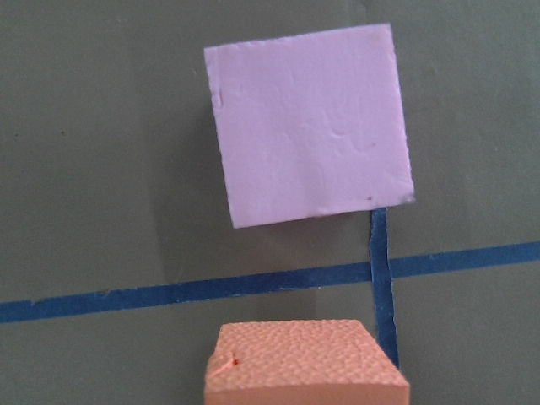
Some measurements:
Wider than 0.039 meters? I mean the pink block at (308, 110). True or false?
true
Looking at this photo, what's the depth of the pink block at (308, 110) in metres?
0.128
